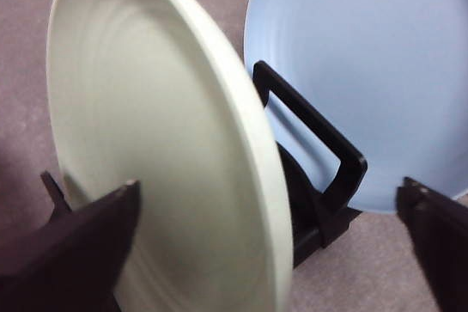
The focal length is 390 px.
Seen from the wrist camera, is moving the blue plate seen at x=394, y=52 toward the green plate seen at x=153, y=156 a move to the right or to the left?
Left.
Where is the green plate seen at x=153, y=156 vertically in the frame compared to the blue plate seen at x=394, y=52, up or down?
Down.
